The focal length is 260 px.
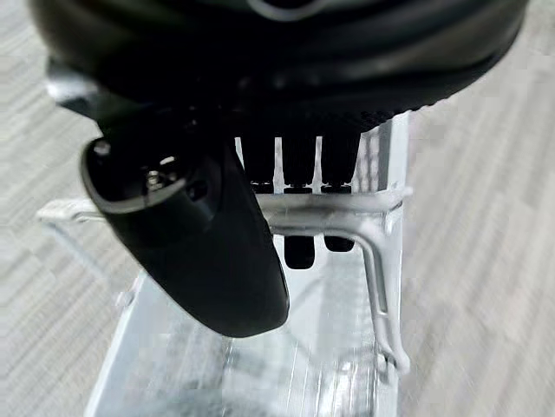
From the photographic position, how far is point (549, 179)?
0.715 metres

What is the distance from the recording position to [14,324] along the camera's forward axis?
64.4 cm

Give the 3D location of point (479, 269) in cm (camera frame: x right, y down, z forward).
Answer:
(48.4, 12.7, 62.1)

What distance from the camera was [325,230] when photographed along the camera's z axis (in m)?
0.104

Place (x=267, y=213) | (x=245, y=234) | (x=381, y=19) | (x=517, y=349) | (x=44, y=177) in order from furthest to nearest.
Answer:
(x=44, y=177), (x=517, y=349), (x=267, y=213), (x=245, y=234), (x=381, y=19)

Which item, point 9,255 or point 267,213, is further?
point 9,255

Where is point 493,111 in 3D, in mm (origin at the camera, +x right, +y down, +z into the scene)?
(693, -335, 830)

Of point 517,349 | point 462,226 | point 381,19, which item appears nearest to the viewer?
point 381,19

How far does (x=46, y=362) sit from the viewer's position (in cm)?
59.8

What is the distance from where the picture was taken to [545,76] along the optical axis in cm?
88.2

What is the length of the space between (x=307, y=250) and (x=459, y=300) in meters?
0.644

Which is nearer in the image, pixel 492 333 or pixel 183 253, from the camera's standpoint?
pixel 183 253

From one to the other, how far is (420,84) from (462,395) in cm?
69.3

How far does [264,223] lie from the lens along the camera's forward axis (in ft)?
0.250

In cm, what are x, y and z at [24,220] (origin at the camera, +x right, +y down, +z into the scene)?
(-76.9, 1.1, 78.6)

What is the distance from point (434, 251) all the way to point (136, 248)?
0.727 meters

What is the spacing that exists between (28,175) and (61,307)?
511 millimetres

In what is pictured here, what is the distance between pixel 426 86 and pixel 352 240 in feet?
0.224

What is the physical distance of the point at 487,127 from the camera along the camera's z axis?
31.72 inches

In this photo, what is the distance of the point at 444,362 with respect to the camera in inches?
21.42

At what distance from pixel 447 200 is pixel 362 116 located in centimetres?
78.0

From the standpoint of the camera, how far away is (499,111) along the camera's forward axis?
82.9 centimetres

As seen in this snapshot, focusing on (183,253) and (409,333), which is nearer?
(183,253)
